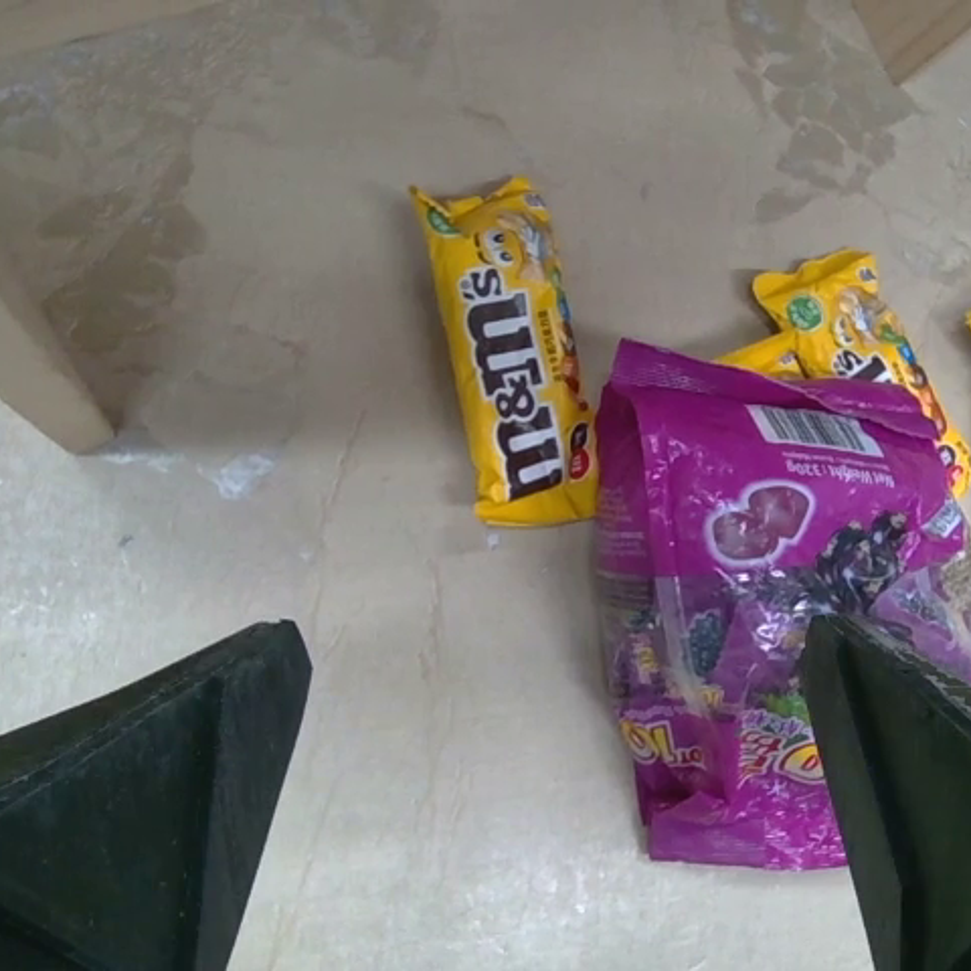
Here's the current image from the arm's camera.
For the magenta bag located at [781, 520] to come late in a sideways sweep across the picture, which side should the sweep start on, right or left?
Answer: left
If I flick the magenta bag located at [781, 520] sideways toward whichever left-or-right border of the image is farthest, does it go left or right?
Answer: left
